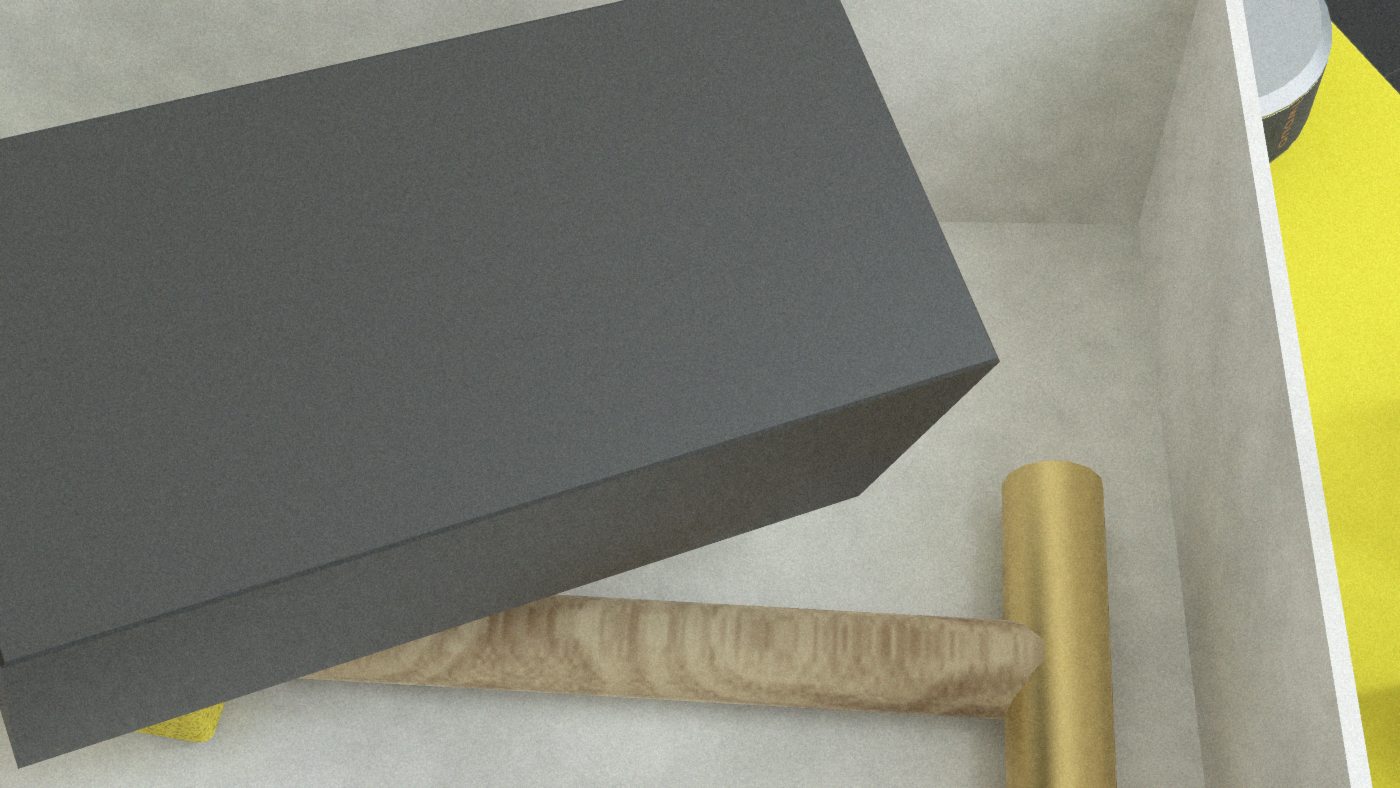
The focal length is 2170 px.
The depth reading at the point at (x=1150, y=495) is fifty-nine centimetres.
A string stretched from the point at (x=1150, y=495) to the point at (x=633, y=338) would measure twenty-two centimetres.
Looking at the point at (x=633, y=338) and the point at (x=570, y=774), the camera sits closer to the point at (x=633, y=338).
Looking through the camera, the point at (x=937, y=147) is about sixty-two centimetres away.
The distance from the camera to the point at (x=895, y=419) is forty-seven centimetres.
